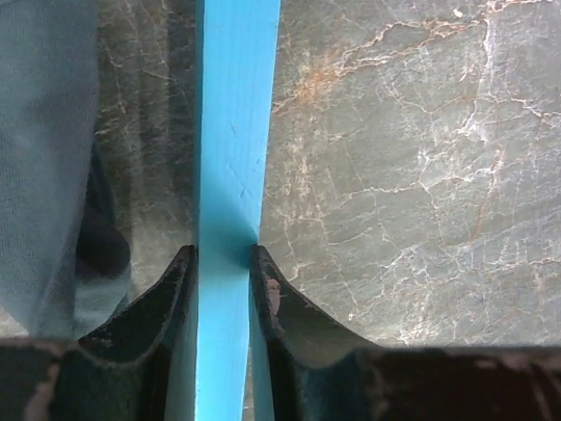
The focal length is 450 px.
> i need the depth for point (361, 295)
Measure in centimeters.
19.8 centimeters from the camera.
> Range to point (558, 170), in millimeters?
Around 196 millimeters.
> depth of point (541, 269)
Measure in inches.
Point (541, 269) sits about 8.7 inches away.
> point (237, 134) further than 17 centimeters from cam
no
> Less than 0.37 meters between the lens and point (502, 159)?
yes
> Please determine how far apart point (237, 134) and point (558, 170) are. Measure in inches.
It's about 5.7 inches.
